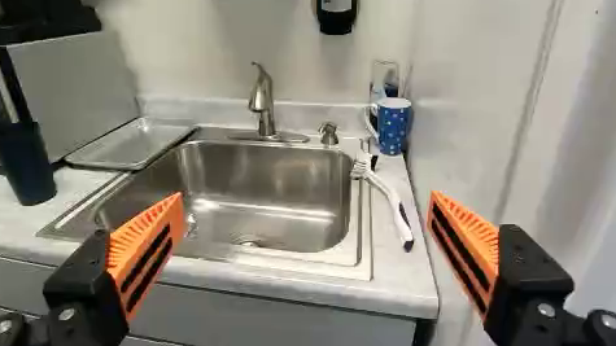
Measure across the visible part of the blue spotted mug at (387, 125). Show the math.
Actual size ≈ 14.9 cm
Edges: (387, 97), (387, 153)
Apparent size = 153 − 97 = 56 px
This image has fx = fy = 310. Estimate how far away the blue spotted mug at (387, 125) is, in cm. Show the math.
Distance = focal length × actual size ÷ apparent size = 310 × 14.9 ÷ 56 = 82.5 cm
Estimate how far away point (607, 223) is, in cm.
17.8
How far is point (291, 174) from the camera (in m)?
0.906
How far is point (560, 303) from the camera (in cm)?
10.7
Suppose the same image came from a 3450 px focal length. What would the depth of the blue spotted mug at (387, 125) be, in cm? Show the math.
Distance = focal length × actual size ÷ apparent size = 3450 × 14.9 ÷ 56 = 917.9 cm
